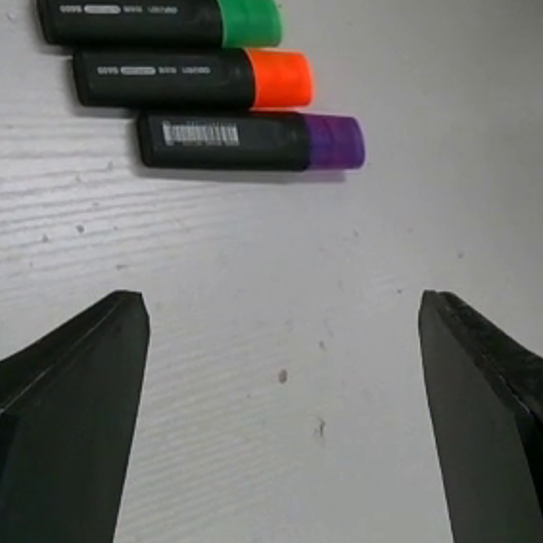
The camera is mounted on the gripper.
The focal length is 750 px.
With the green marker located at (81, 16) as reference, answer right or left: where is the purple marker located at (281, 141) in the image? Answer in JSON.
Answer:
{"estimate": "right"}
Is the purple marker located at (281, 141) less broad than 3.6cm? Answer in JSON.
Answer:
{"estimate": true}
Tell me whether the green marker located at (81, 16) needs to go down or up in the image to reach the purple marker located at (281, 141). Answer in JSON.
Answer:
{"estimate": "down"}
